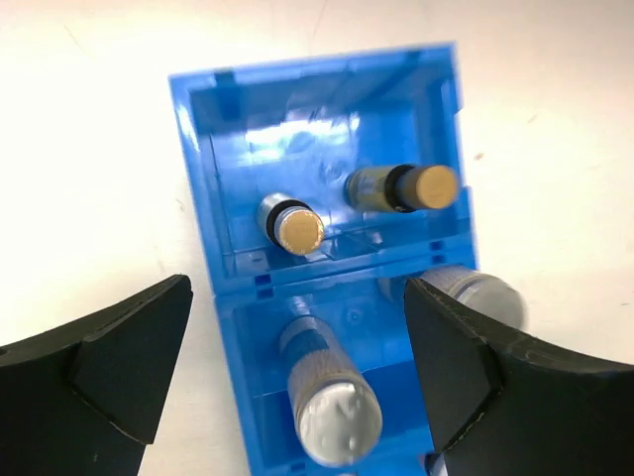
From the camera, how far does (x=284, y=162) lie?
0.380 metres

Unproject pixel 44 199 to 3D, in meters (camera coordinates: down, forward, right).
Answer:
(-0.038, 0.351, -0.242)

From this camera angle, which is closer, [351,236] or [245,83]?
[245,83]

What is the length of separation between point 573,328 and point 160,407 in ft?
1.627

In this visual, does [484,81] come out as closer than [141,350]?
No

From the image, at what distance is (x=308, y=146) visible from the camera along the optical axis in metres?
0.382

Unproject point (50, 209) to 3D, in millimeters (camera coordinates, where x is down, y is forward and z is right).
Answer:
(-29, 353, -238)

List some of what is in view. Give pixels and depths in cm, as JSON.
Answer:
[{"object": "gold caps", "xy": [300, 230], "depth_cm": 23.7}]

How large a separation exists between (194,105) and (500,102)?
1.055 feet

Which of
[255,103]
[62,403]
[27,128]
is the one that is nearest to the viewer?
[62,403]

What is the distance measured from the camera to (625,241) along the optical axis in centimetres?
45.7

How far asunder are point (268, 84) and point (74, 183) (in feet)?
0.694

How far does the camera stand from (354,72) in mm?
282

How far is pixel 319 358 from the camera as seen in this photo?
0.296 metres

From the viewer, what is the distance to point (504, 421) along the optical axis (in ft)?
0.238

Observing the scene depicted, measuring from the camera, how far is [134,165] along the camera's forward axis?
1.184 feet

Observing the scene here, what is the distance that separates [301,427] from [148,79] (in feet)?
1.056

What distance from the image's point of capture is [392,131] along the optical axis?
1.290 ft
